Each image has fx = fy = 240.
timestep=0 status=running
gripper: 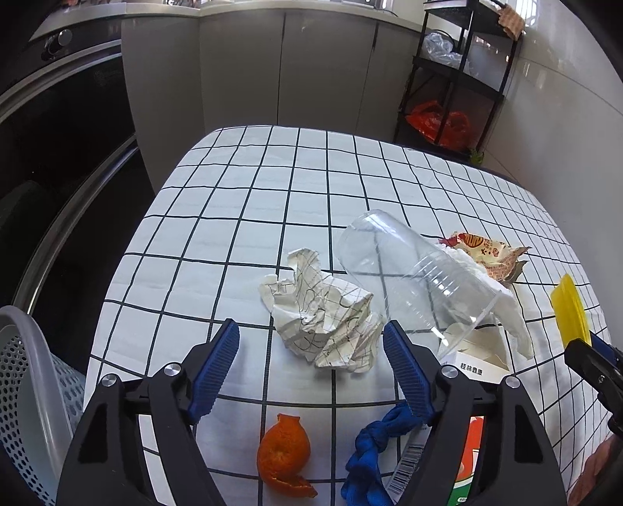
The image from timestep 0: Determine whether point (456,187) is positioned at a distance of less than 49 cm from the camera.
Yes.
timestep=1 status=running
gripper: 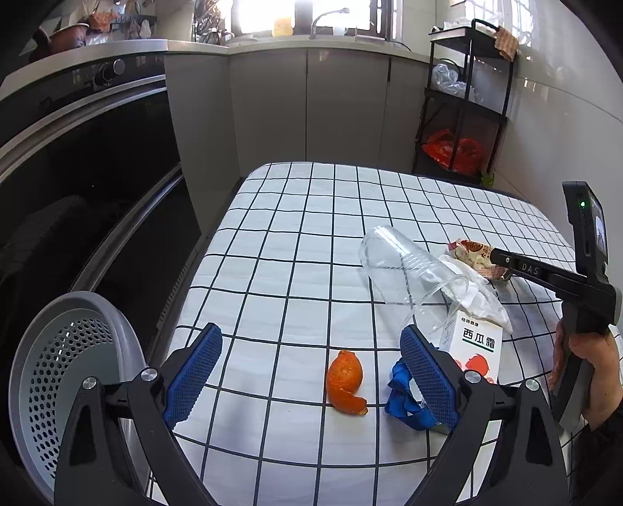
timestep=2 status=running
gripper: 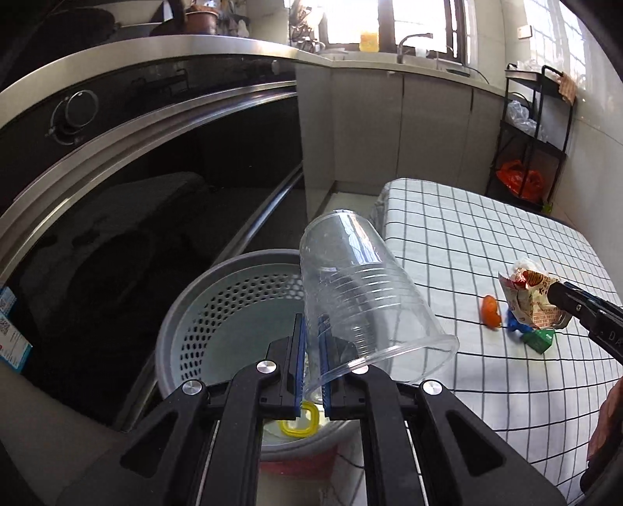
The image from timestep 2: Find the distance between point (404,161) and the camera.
114 cm.
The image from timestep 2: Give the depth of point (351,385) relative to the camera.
7 cm.
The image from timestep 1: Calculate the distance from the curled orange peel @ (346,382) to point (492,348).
13 cm.
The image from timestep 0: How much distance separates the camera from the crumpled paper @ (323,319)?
11 cm.
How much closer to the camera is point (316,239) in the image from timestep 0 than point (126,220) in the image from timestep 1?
23 cm.
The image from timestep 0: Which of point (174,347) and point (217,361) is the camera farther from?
Point (174,347).
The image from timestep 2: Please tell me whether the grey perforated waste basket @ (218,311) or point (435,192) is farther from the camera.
Point (435,192).
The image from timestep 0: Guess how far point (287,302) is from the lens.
12 cm.
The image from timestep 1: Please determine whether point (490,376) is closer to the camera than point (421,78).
Yes.
